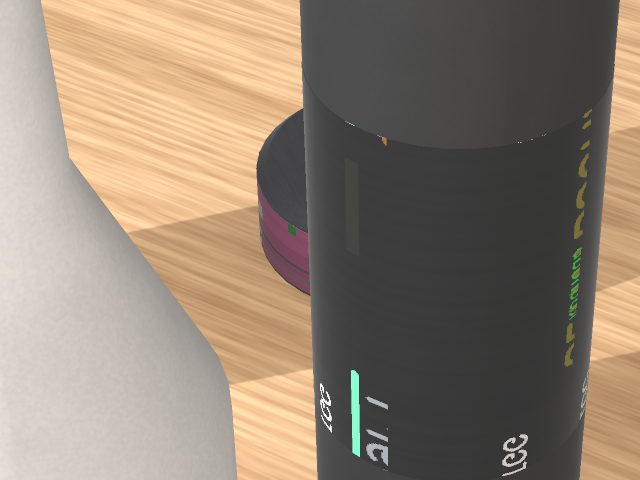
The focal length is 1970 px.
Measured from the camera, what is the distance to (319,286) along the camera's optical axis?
50.8cm

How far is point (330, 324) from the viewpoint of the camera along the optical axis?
1.672 feet

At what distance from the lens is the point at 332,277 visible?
49.7 centimetres

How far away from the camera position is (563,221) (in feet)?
1.56

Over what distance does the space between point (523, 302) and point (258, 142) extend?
0.24 metres

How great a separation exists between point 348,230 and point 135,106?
0.855ft

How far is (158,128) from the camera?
71.5 centimetres

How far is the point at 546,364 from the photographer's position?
1.652 ft

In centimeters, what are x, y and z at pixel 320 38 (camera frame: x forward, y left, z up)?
(45.5, 0.0, 4.7)

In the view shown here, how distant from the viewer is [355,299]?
0.49 meters

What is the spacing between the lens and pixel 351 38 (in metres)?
0.44

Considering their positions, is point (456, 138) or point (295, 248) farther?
point (295, 248)

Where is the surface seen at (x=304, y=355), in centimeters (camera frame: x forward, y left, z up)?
(61.9, 0.5, -3.6)

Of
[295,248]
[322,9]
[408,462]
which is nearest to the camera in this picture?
[322,9]

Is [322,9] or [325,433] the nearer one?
[322,9]

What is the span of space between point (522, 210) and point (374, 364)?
64mm

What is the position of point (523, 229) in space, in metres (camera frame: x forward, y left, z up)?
(0.469, -0.049, 0.003)

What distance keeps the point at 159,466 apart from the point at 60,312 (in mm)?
32

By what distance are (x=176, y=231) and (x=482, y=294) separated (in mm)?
210

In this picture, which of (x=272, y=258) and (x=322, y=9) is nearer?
(x=322, y=9)

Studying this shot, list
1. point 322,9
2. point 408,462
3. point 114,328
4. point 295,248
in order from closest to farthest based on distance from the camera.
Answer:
point 114,328 < point 322,9 < point 408,462 < point 295,248

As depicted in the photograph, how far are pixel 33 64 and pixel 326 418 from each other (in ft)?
0.88

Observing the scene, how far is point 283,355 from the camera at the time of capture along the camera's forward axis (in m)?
0.62
